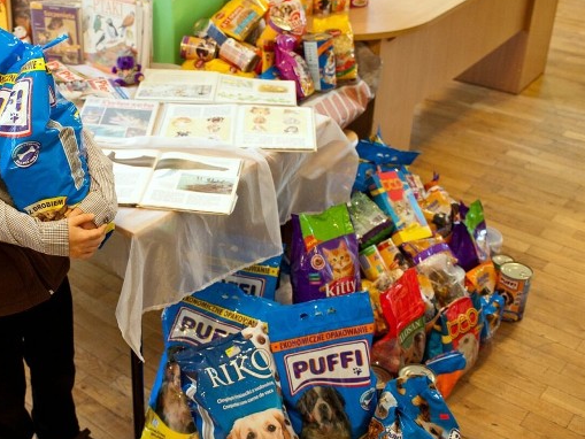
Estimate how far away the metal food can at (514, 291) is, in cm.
259.4
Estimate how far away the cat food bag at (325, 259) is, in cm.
233.4
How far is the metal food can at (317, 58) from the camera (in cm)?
254.0
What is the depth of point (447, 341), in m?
2.332
